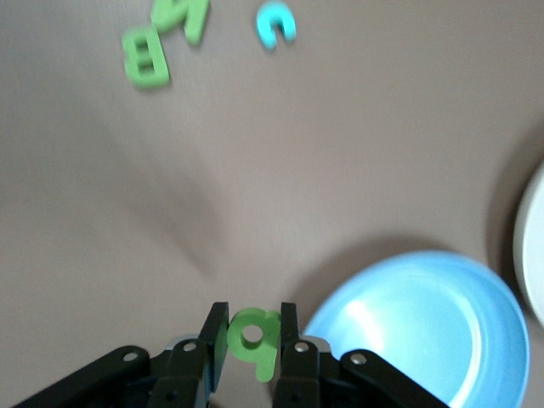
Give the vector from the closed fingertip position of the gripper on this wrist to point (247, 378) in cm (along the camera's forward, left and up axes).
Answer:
(8.1, 1.0, -6.6)

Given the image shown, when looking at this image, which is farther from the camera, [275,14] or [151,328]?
[151,328]

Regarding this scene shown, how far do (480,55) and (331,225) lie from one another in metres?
0.171

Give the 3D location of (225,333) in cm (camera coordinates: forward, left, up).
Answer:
(15.0, 2.2, -5.8)

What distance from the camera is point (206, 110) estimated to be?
0.215 meters

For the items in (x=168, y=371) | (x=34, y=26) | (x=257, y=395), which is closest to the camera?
(x=168, y=371)

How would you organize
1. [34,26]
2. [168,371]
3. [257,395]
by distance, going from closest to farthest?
[168,371] < [34,26] < [257,395]

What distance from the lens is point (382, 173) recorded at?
24.3 centimetres

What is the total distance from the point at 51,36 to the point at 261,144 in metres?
0.139

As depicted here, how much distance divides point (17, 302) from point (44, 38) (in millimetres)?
163

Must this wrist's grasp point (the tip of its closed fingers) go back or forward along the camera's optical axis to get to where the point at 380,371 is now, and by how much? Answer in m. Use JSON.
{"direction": "back", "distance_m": 0.061}

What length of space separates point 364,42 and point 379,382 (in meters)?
0.214

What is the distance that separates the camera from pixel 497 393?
27.0 centimetres

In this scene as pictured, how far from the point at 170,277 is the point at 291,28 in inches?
7.19

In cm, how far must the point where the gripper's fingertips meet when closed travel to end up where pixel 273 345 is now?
1.9

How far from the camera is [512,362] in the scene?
26.3 cm

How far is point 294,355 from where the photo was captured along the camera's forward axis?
0.114m

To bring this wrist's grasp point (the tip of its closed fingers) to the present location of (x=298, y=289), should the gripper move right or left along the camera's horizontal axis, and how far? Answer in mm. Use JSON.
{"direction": "right", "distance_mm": 28}

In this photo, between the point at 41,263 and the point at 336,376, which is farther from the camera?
the point at 41,263

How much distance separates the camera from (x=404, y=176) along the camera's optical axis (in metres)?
0.247

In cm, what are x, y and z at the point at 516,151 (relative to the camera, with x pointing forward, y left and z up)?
(26.3, -19.5, 4.5)

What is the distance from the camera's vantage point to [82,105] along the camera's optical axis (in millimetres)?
201

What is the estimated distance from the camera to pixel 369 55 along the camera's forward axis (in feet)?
0.753

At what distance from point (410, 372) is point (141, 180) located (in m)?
0.251

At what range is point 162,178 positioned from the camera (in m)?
0.215

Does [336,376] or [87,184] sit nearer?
[336,376]

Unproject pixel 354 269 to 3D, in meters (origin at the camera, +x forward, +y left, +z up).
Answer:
(0.250, -0.061, -0.047)
